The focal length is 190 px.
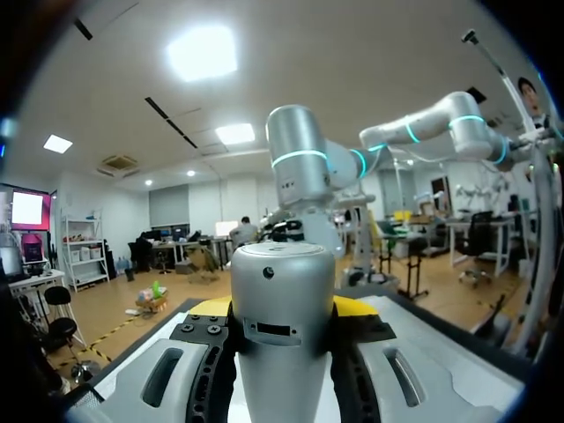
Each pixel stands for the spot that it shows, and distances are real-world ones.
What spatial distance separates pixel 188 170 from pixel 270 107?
2773 mm

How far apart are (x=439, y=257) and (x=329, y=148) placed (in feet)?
12.91

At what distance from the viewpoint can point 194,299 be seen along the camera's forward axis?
1.841ft

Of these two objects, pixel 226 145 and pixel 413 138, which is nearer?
pixel 413 138

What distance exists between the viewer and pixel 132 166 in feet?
10.12

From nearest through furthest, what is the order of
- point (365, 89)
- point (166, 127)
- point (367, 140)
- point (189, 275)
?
point (367, 140)
point (365, 89)
point (166, 127)
point (189, 275)

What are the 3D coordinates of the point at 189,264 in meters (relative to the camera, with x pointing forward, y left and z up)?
(3.838, 2.247, -1.080)

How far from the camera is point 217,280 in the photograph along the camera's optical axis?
3.44 metres

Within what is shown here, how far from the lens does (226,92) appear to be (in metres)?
1.84

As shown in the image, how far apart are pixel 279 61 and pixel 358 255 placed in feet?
7.69

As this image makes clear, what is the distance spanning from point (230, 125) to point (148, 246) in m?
3.99

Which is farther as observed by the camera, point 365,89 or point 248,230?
point 248,230

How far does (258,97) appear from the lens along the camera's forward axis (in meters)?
2.06

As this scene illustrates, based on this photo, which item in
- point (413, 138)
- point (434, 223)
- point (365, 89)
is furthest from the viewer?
point (434, 223)

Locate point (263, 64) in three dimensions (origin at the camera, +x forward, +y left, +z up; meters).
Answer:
(1.457, 0.248, 1.611)

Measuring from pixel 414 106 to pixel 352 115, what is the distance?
1.09 metres

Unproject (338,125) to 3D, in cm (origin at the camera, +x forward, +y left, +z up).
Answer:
(294.2, -92.6, 165.0)

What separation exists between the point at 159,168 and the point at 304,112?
4.51 metres

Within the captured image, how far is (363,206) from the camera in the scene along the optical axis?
2040 millimetres

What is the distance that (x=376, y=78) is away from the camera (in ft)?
5.26

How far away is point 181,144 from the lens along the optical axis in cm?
288.3

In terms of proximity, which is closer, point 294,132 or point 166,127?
point 294,132

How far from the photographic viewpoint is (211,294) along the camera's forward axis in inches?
102.83
